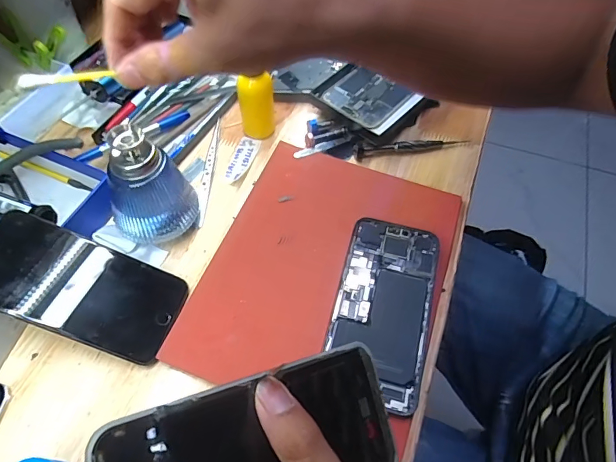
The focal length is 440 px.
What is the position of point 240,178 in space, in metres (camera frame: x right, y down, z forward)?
(-0.069, -0.054, 0.448)

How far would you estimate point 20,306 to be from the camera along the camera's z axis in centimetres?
32.1

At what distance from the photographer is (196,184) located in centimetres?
43.5

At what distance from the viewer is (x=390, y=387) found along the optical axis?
0.33 metres

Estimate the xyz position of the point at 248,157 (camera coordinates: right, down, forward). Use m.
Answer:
(-0.063, -0.078, 0.464)

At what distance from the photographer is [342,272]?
1.241ft

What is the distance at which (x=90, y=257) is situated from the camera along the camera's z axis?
351mm

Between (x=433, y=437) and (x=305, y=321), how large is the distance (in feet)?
0.71

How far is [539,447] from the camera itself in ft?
1.19

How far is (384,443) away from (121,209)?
0.907 feet

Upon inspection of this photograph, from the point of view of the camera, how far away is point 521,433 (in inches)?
16.41

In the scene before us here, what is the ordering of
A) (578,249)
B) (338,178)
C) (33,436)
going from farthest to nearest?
(578,249) → (338,178) → (33,436)

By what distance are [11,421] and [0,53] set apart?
0.41 meters

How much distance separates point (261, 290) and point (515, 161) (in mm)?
1197

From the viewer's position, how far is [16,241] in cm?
33.8

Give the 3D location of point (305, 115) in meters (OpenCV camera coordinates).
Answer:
(-0.003, -0.136, 0.514)

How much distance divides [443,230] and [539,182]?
106.4 cm

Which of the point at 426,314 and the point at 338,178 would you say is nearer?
the point at 426,314

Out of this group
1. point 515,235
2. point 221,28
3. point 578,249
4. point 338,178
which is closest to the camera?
point 221,28

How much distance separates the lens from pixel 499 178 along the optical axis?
134.7 centimetres

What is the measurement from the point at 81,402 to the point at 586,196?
132.1cm

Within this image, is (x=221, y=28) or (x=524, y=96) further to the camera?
(x=524, y=96)

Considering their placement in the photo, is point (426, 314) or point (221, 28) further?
point (426, 314)
